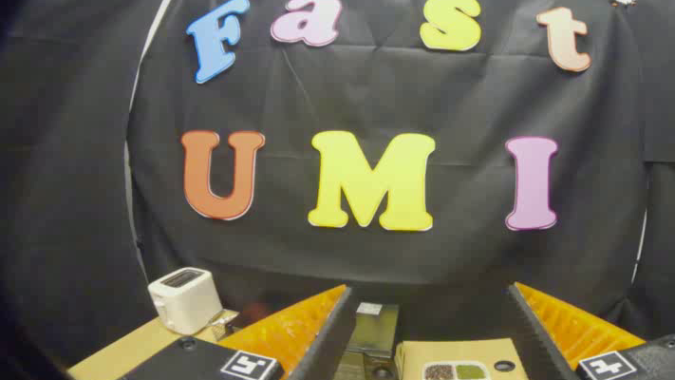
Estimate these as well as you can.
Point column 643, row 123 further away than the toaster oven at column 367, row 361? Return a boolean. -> True
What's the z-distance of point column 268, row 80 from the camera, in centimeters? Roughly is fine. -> About 90 cm.
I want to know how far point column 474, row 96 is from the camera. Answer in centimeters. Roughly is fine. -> Around 75 cm.
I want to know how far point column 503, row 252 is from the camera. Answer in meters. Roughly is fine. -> Looks like 0.73 m.
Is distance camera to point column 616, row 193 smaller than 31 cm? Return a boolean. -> False
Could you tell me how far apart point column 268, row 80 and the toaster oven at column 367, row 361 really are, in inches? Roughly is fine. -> Estimated: 35 in.
